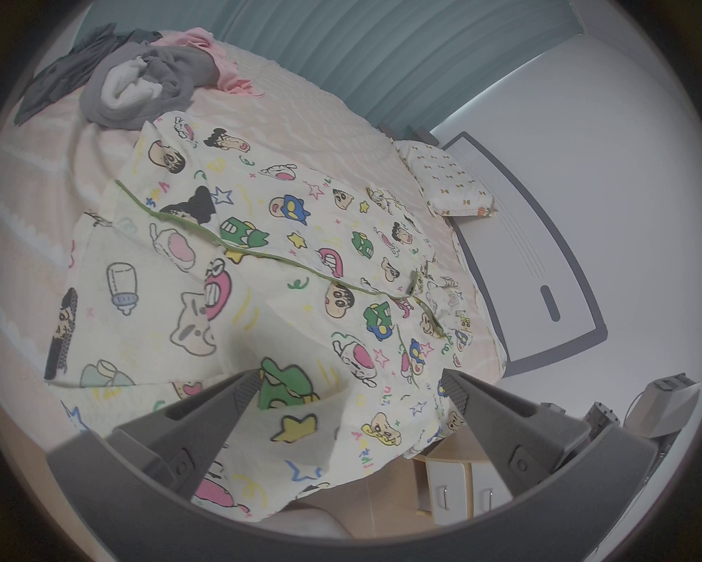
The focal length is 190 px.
From where the picture was taken, the surface at (202, 258) is about 12.0 cm away.
From the viewpoint of this photo, the surface at (468, 242) is 87.0 cm away.
Of the pair the surface at (431, 202) and the surface at (184, 340), the one farther out is the surface at (431, 202).
Measured from the camera, the surface at (395, 145) sits behind the surface at (443, 356) by 74.1 cm.
